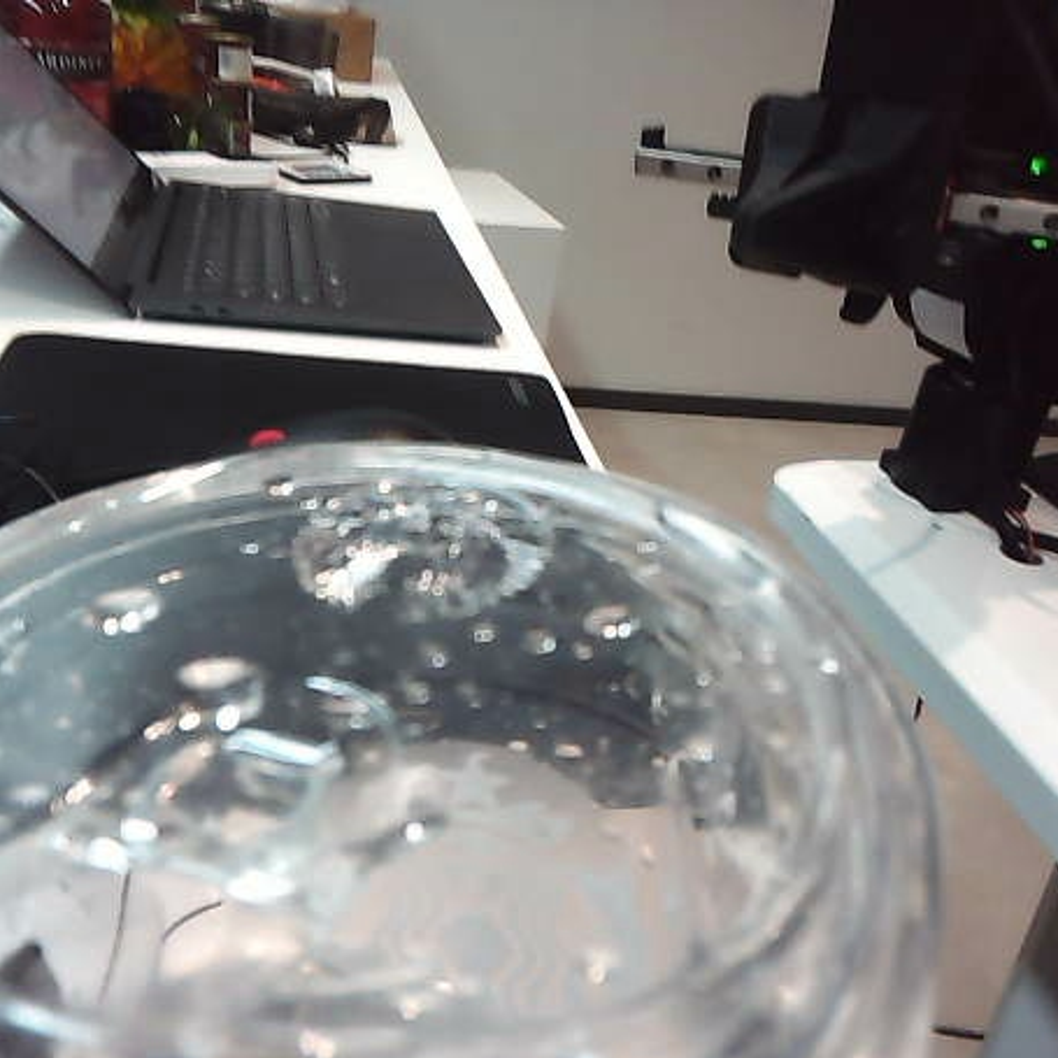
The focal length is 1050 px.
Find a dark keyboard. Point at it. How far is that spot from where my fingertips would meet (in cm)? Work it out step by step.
Where the fingertips would meet: at (360, 983), depth: about 9.5 cm
Dark keyboard: at (266, 245), depth: about 71.7 cm
Ahead = object depth - fingertip depth = 71.7 - 9.5 = 62.2 cm
Right of the fingertips: about -12.5 cm
Down from the fingertips: about -25.2 cm
Straight-line distance = sqrt(ahead^2 + right^2 + down^2) = sqrt(62.2^2 + (-12.5)^2 + (-25.2)^2) = 68.3 cm
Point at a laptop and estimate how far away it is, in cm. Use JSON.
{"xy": [177, 249], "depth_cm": 68.1}
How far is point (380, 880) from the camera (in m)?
0.247
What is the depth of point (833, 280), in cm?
37.1
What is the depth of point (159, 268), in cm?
64.3
